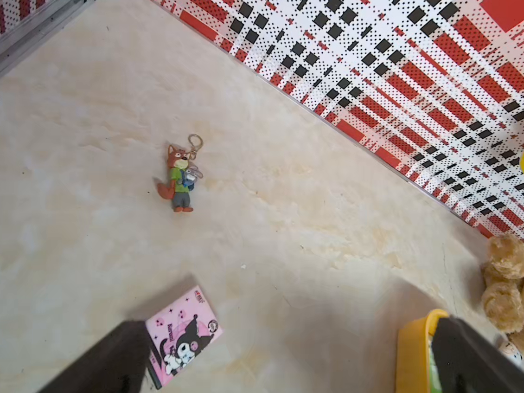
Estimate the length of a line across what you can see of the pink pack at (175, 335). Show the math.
Physical size ≈ 5.2 cm
Edges: (159, 312), (193, 359)
Size in pixels = sqrt((193 - 159)^2 + (359 - 312)^2) = 58 px
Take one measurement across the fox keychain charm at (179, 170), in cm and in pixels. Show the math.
Physical size ≈ 4.2 cm
Edges: (167, 167), (201, 177)
Size in pixels = sqrt((201 - 167)^2 + (177 - 167)^2) = 35 px
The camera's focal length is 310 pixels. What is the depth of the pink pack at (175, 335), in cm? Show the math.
Distance = focal length * physical size / size in pixels = 310 * 5.2 / 58 = 27.8 cm
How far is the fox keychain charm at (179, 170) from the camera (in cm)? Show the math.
Distance = focal length * physical size / size in pixels = 310 * 4.2 / 35 = 37.2 cm
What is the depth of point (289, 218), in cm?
47.1
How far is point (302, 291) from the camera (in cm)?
42.7
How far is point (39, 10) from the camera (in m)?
0.442
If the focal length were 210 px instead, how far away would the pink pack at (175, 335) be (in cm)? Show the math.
Distance = focal length * physical size / size in pixels = 210 * 5.2 / 58 = 18.8 cm
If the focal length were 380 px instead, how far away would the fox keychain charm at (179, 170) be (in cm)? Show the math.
Distance = focal length * physical size / size in pixels = 380 * 4.2 / 35 = 45.6 cm
